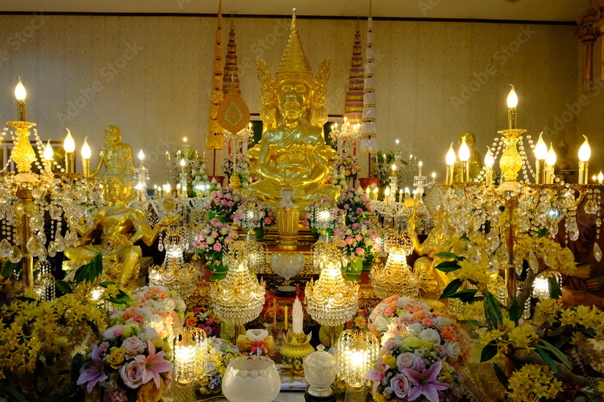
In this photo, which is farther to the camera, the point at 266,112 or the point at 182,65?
the point at 182,65

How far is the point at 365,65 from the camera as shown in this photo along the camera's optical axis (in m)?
6.49

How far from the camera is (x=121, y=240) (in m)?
3.99

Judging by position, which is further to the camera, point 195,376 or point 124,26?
point 124,26

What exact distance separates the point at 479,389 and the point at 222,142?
5.10 m

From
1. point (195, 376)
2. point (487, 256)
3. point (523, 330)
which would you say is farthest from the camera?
point (487, 256)

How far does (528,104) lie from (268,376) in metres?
7.07

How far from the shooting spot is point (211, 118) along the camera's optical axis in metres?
6.43

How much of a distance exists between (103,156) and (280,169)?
1988 millimetres

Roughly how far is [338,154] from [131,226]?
9.43 ft

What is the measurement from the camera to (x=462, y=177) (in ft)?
6.13

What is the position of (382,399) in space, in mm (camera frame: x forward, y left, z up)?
(1773, -331, -819)

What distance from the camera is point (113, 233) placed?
3972 mm

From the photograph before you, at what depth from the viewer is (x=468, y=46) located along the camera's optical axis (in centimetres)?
731

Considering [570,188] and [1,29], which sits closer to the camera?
[570,188]

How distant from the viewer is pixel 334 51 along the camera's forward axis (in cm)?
727

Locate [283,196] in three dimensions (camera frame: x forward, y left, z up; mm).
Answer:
(4072, 175, 37)

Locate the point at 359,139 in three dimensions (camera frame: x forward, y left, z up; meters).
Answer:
(6.80, -0.90, 0.96)

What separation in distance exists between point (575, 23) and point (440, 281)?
20.4 ft

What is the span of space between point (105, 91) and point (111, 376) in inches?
261

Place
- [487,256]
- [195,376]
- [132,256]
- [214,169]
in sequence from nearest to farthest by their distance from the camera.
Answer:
[195,376] → [487,256] → [132,256] → [214,169]

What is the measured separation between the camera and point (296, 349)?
2.61 meters

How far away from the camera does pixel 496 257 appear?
1881 millimetres
